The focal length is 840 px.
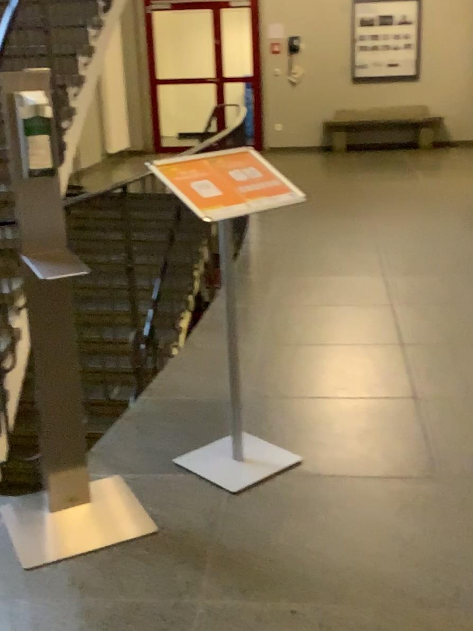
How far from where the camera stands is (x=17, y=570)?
237cm

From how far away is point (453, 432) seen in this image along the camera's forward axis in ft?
10.2

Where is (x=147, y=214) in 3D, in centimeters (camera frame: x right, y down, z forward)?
(-39, -44, 364)

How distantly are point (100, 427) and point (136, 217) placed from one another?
94 centimetres

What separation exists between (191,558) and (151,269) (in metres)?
1.61

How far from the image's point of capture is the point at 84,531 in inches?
99.6

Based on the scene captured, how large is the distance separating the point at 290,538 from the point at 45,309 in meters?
0.99

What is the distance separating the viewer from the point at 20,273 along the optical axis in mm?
2606

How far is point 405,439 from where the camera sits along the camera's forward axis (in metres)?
3.07

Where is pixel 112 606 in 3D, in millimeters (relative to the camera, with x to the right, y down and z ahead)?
(-319, 748, 2198)

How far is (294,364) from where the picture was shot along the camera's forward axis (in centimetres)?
383

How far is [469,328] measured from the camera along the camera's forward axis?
165 inches

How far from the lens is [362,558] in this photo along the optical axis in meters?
2.36

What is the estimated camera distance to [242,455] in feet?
9.84

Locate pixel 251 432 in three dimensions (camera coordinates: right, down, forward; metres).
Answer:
(0.06, 0.44, 3.19)
